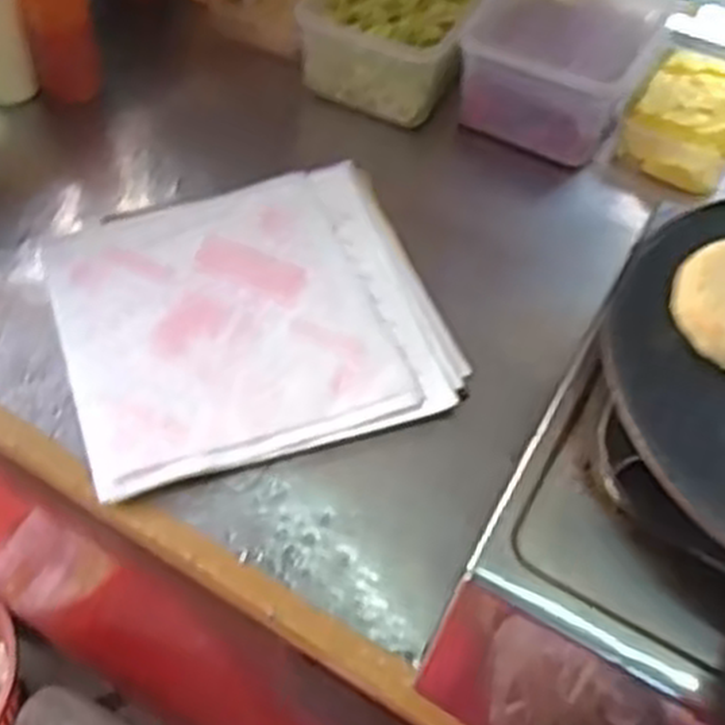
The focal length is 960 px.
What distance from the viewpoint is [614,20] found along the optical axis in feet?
2.847

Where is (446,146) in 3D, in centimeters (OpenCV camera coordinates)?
(7.8, -20.8, 92.6)

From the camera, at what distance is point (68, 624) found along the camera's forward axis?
130.4cm

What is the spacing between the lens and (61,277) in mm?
788

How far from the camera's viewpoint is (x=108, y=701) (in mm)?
1276

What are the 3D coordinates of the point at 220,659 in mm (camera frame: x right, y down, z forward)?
(-176, 359, 1195)

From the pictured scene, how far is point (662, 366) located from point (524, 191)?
0.356 metres

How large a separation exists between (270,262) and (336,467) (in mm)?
194

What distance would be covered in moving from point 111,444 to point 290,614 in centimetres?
17.7

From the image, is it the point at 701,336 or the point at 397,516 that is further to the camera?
the point at 397,516

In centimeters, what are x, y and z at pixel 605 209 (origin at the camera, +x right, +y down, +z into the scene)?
(22.0, -14.3, 91.7)

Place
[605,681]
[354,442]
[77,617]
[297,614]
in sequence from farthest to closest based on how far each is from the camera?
[77,617] > [354,442] > [297,614] > [605,681]

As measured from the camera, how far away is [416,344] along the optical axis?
0.771 metres

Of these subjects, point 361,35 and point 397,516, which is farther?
point 361,35

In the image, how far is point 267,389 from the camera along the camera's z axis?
743 mm

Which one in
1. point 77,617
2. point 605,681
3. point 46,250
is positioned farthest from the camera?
point 77,617

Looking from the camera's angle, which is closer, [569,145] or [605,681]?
[605,681]

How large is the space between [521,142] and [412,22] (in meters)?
0.153

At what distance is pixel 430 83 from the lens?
0.871 meters

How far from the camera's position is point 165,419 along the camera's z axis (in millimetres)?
714

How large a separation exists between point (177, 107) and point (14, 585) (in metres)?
0.929

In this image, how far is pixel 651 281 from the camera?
629 mm

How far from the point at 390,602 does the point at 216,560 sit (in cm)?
12.1
